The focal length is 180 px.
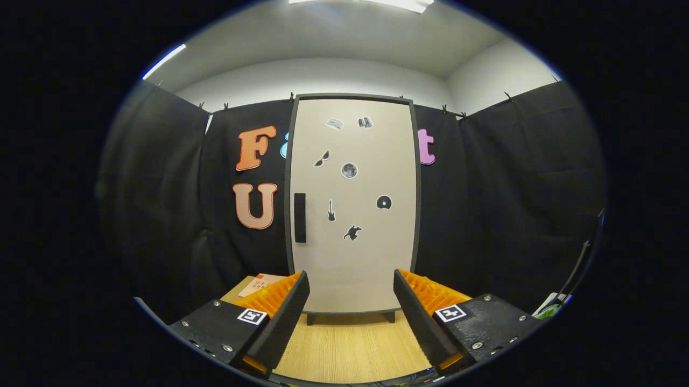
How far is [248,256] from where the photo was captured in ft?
3.321

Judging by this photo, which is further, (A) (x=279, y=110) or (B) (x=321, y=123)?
(A) (x=279, y=110)

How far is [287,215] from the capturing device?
45.8 cm

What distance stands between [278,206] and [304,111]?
0.735 meters

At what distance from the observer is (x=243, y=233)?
3.325 feet

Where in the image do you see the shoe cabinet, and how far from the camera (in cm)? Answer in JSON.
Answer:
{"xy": [352, 204], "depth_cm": 46.9}

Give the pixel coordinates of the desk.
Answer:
(349,344)

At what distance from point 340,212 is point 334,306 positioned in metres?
0.354

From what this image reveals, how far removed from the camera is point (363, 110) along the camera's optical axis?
465 millimetres

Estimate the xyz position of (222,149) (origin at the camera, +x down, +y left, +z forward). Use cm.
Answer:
(-43.0, 93.4, 100.3)

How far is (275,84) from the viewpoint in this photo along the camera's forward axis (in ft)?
3.559

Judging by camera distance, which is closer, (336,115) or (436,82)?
(336,115)

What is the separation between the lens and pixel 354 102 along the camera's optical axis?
1.520 ft

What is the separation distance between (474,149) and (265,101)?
1604 millimetres

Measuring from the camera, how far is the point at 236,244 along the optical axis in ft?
3.293

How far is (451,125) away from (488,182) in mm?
640

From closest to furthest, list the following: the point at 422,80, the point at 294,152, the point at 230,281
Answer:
1. the point at 294,152
2. the point at 230,281
3. the point at 422,80

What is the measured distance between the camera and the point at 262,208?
3.341ft

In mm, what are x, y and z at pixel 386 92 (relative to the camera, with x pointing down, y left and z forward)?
(-1032, -311, 1187)
